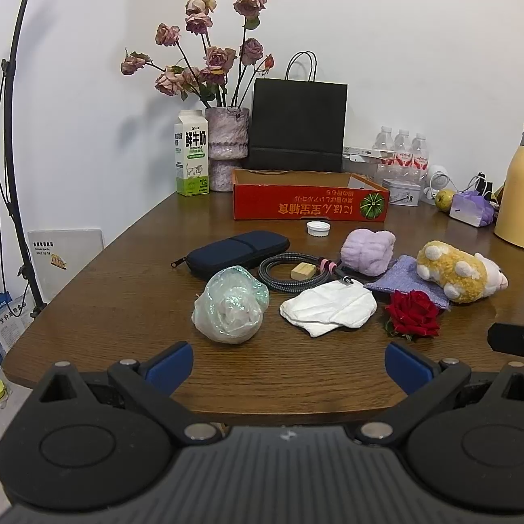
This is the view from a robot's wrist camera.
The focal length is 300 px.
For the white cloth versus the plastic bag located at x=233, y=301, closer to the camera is the plastic bag.
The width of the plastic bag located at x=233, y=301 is five centimetres.
